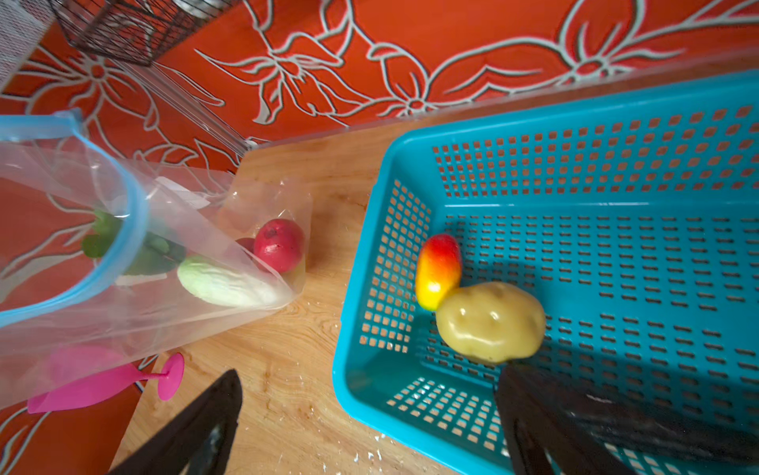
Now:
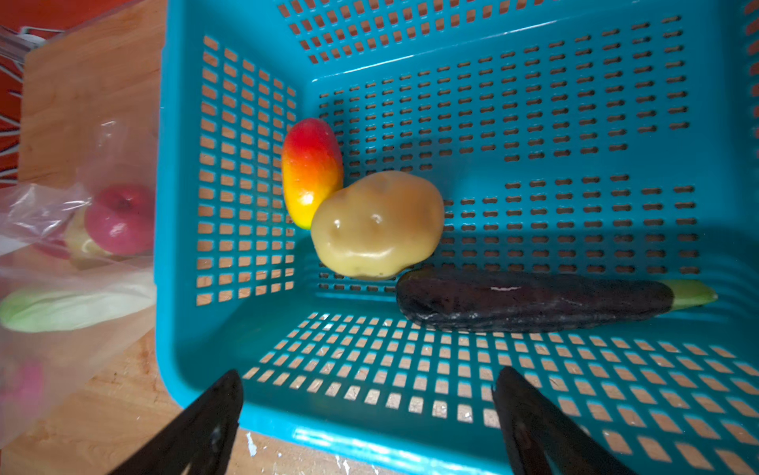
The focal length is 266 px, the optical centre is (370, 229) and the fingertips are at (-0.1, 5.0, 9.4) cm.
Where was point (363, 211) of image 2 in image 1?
[484, 307]
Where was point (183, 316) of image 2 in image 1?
[353, 347]
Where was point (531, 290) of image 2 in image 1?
[625, 408]
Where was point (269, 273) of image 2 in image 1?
[396, 335]
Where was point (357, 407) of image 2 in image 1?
[475, 445]
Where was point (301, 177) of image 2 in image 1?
[435, 272]
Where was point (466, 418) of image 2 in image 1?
out of view
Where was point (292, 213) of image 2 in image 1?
[419, 295]
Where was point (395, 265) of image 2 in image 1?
[503, 355]
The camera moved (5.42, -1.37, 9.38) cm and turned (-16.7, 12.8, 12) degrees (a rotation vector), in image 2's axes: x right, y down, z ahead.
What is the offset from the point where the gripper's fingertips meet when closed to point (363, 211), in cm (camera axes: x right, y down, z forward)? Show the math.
Same point in image 1: (484, 307)
Lens distortion: small
Without the rotation = (484, 307) rotated by (16.7, -12.8, -12) degrees = (421, 208)
Disparity in x = 421 - 363 = 58 px
Pixels from centre = 421 - 370 = 51 px
Depth = (focal length * move right - pixels from centre * move ahead) / disparity = (266 * 5.42 - 51 * 9.38) / 58 = (1441.72 - 478.38) / 58 = 963.34 / 58 = 16.6 cm
Right of the camera = (x - centre x) * depth / focal length = (363 - 370) * 16.6 / 266 = -0.4 cm
Down from the camera = (y - centre y) * depth / focal length = (211 - 229) * 16.6 / 266 = -1.1 cm
Offset = (right, down, depth) - fingertips = (-0.4, -1.1, 16.6) - (-0.1, 5.0, 9.4) = (-0.3, -6.1, 7.2) cm
Between the fingers? no
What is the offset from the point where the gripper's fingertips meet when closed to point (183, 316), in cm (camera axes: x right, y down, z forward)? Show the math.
Same point in image 1: (353, 347)
Lens distortion: small
Without the rotation = (353, 347) rotated by (16.7, -12.8, -12) degrees = (312, 272)
Disparity in x = 312 - 183 = 129 px
Pixels from centre = 312 - 370 = -58 px
Depth = (focal length * move right - pixels from centre * move ahead) / disparity = (266 * 5.42 - (-58) * 9.38) / 129 = (1441.72 - (-544.04)) / 129 = 1985.76 / 129 = 15.4 cm
Right of the camera: about -10.9 cm
Down from the camera: about 4.7 cm
Offset = (right, down, depth) - fingertips = (-10.9, 4.7, 15.4) - (-0.1, 5.0, 9.4) = (-10.8, -0.3, 6.0) cm
Between the fingers? no
